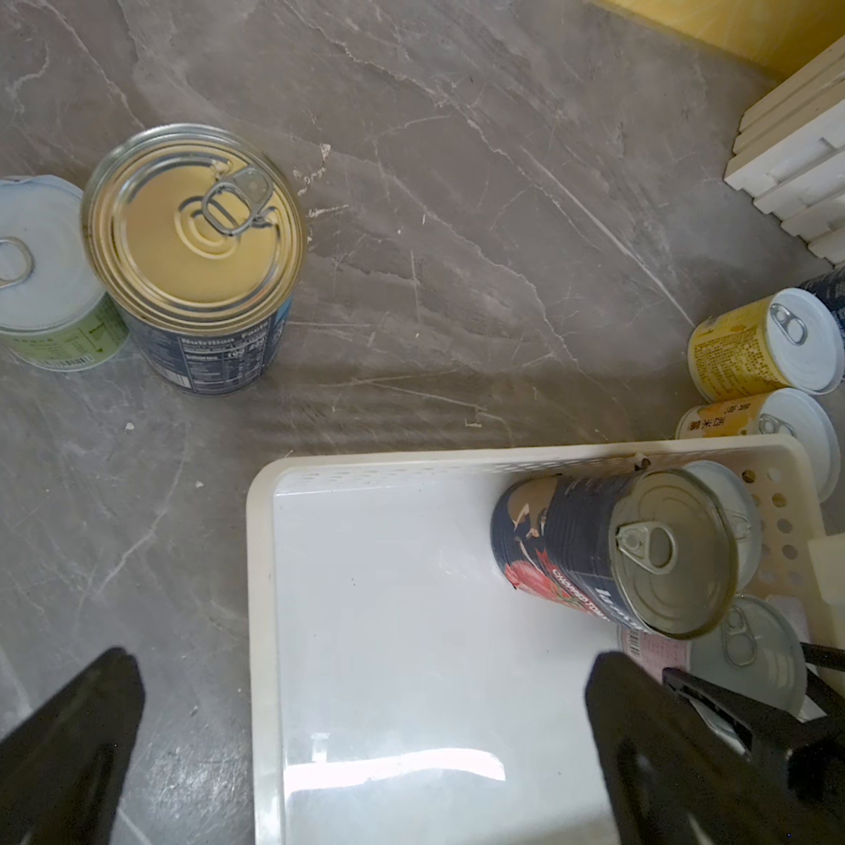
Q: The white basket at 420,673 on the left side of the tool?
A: no
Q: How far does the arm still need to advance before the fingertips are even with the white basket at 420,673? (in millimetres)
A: 127 mm
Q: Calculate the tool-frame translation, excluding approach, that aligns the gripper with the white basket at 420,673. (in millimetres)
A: 39 mm right and 176 mm down
